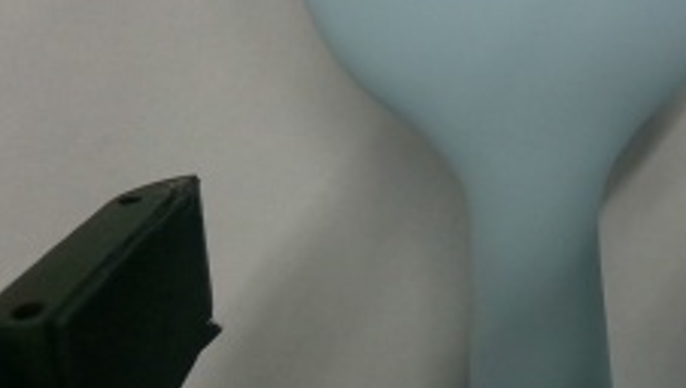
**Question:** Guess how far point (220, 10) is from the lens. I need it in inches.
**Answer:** 5.5 inches

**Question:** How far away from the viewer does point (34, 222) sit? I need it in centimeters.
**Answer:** 14.6 centimeters

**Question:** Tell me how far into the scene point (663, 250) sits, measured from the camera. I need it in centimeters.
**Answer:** 12.7 centimeters

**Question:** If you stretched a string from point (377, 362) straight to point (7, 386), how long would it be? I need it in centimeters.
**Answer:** 8.1 centimeters

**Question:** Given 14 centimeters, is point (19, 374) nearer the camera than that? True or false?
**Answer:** True

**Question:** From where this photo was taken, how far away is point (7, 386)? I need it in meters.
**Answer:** 0.066 meters

